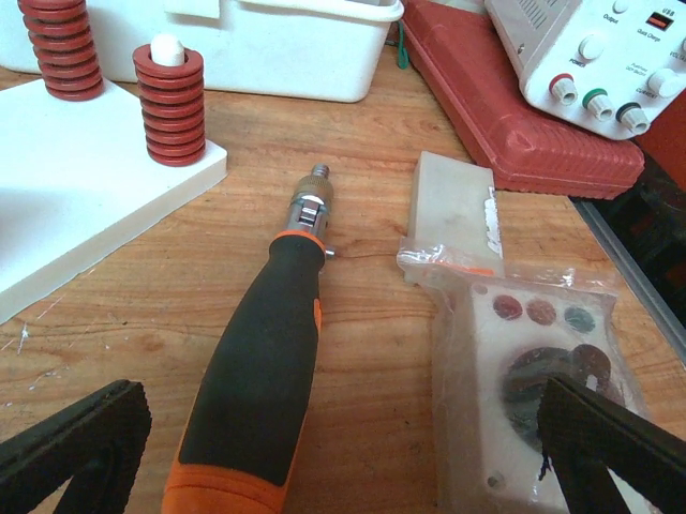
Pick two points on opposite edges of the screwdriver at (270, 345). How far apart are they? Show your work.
Actual size ≈ 3.4 cm
Edge pixels: (223, 334), (315, 356)
Size in the image = √((315 − 223)² + (356 − 334)²) = 95 px
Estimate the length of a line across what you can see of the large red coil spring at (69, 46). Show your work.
Actual size ≈ 2.9 cm
Edge pixels: (35, 54), (93, 41)
Size in the image = √((93 − 35)² + (54 − 41)²) = 59 px
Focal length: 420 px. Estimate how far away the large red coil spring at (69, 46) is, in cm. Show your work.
Depth = focal length × actual size ÷ size in the image = 420 × 2.9 ÷ 59 = 20.6 cm
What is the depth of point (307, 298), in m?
0.161
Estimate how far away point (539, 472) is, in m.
0.125
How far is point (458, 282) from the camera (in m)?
0.186
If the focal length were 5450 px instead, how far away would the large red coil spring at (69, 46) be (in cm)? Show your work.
Depth = focal length × actual size ÷ size in the image = 5450 × 2.9 ÷ 59 = 267.9 cm
